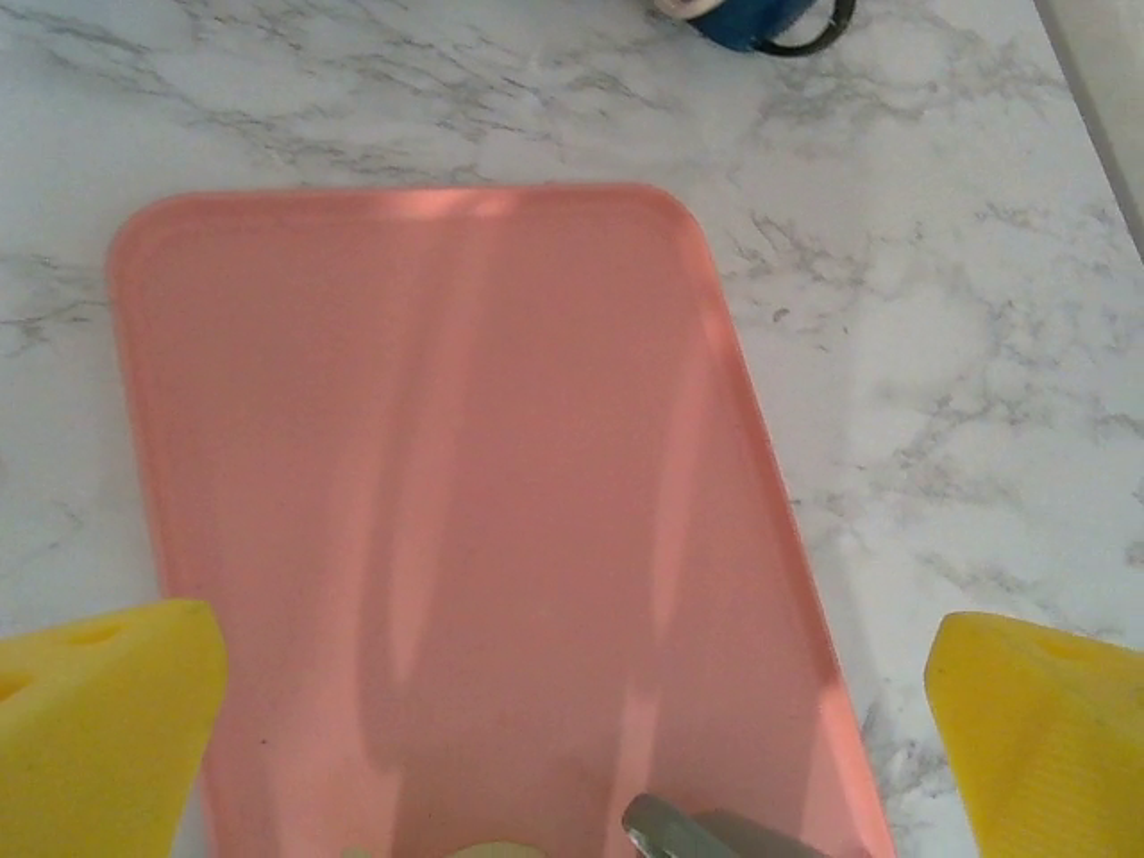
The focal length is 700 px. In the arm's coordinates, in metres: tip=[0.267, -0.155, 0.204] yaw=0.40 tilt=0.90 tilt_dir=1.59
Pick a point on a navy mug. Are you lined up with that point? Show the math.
Navy mug: at (744, 25)
Going straight down, the gripper lands at: (361, 639)
Gap right in the image ≈ 0.180 m
Gap up in the image ≈ 0.348 m
Image right, in the arm's axes = (cos(yaw), sin(yaw)) = (cos(0.40), sin(0.40)) = (0.921, 0.389)
Image up, in the arm's axes = (-sin(yaw), cos(yaw)) = (-0.389, 0.921)
Move = gap right × image right + gap up × image up = 0.180 × (0.921, 0.389) + 0.348 × (-0.389, 0.921) = (0.030, 0.391) m
Goal = tip + move = (0.267, -0.155) + (0.030, 0.391) = (0.297, 0.236) m
Length of the move = √(0.030² + 0.391²) = 0.392 m
Lined up (within 0.02 m)? 0.392 ≥ 0.02, so no
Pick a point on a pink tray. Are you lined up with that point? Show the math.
Pink tray: at (462, 481)
Going straight down, the gripper lands at: (361, 639)
Gap right in the image ≈ 0.035 m
Gap up in the image ≈ 0.065 m
Image right, in the arm's axes = (cos(yaw), sin(yaw)) = (cos(0.40), sin(0.40)) = (0.921, 0.389)
Image up, in the arm's axes = (-sin(yaw), cos(yaw)) = (-0.389, 0.921)
Move = gap right × image right + gap up × image up = 0.035 × (0.921, 0.389) + 0.065 × (-0.389, 0.921) = (0.007, 0.073) m
Goal = tip + move = (0.267, -0.155) + (0.007, 0.073) = (0.274, -0.082) m
Length of the move = √(0.007² + 0.073²) = 0.073 m
Lined up (within 0.02 m)? 0.073 ≥ 0.02, so no
